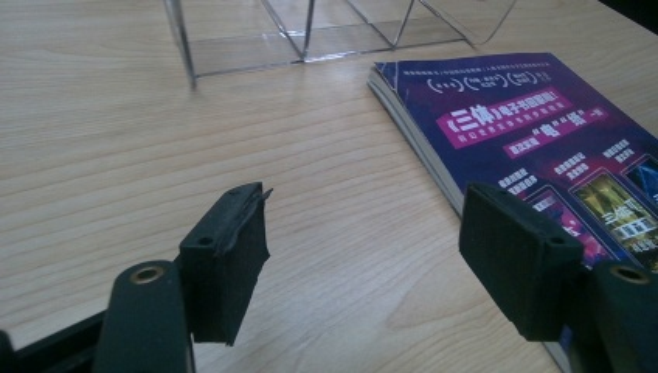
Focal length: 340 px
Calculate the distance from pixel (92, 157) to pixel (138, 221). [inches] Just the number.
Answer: 1.9
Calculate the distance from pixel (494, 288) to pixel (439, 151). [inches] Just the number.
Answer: 4.8
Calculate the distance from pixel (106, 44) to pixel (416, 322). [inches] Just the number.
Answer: 10.2
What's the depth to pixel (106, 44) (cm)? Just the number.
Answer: 22.7
